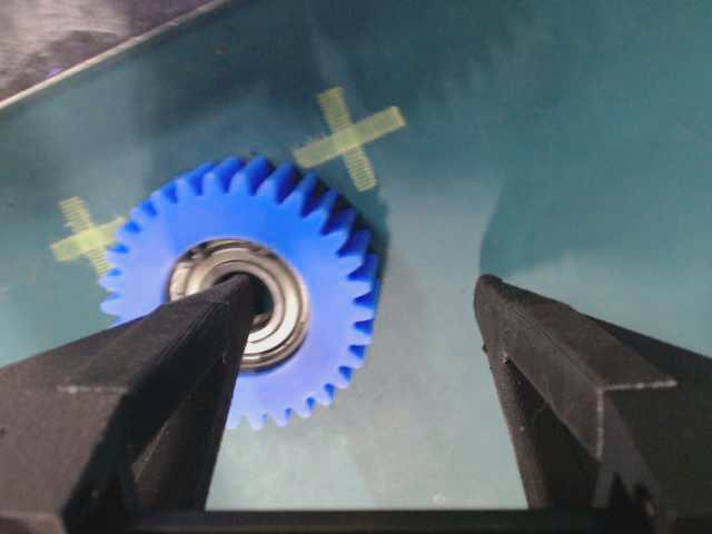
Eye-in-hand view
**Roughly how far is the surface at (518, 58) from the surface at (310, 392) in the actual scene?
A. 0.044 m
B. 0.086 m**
B

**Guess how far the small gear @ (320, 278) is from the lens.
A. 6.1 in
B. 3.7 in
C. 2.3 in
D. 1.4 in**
A

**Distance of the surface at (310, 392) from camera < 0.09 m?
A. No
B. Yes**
A

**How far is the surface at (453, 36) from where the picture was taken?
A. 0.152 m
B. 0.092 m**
A

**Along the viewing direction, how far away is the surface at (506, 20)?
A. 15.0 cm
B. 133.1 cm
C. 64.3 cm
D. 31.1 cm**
A

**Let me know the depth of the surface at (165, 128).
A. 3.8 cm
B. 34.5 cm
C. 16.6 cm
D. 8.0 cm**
C

